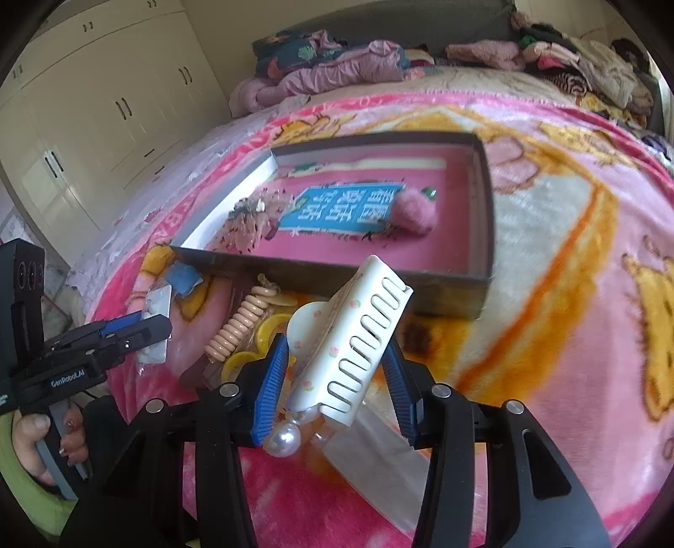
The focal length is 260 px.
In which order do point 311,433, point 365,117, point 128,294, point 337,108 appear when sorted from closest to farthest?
point 311,433, point 128,294, point 365,117, point 337,108

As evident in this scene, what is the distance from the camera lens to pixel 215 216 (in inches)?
11.82

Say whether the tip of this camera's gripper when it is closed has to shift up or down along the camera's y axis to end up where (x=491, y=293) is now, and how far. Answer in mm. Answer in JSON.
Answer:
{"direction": "up", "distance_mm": 25}

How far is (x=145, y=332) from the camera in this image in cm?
14.4

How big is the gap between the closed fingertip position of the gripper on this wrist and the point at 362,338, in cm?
3.4

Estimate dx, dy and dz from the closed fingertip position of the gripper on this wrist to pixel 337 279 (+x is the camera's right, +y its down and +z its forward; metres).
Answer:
(0.001, -0.035, 0.034)

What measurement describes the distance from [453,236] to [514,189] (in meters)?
0.107

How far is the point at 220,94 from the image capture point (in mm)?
2164

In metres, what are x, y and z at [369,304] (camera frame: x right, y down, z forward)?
(0.014, 0.012, 0.106)

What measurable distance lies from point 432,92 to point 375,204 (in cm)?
59.2

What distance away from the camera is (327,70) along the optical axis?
3.370ft

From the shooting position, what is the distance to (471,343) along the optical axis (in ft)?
0.445

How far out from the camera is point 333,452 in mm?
119

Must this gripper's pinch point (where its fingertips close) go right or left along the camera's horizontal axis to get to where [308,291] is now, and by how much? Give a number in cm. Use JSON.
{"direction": "left", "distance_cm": 2.1}

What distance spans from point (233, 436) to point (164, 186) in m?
0.909

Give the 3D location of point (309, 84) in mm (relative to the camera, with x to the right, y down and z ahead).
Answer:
(-136, -1021, 1095)

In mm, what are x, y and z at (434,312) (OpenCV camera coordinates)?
(63, 23, 154)

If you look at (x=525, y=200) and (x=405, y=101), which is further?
(x=405, y=101)

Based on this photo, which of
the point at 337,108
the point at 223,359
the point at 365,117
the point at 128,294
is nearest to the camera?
the point at 223,359

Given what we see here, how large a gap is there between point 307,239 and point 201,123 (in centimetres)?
278.3

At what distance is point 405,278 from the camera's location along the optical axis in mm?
137

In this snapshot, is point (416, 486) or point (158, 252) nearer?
point (416, 486)

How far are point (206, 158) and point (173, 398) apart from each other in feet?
2.567

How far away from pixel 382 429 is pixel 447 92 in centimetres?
77.6

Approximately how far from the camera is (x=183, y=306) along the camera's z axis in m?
0.240

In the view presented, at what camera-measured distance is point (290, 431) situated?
0.121m
